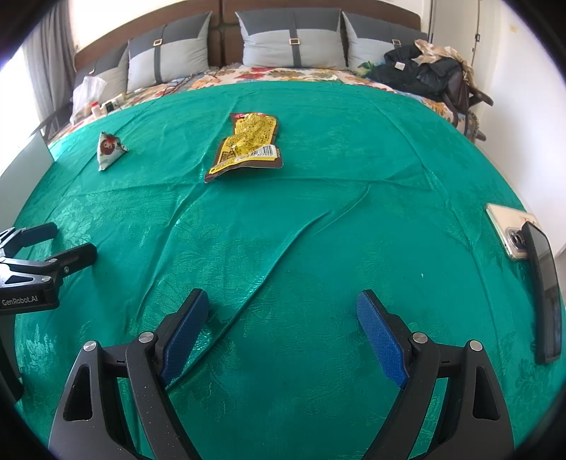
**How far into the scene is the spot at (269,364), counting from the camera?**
9.4 cm

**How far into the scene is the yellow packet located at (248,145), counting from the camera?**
18.9 cm

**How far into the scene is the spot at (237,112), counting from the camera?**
28.1 cm

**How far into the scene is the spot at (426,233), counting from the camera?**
14.0 cm

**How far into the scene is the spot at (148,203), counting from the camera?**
16.6 cm

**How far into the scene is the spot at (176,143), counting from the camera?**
23.1 cm

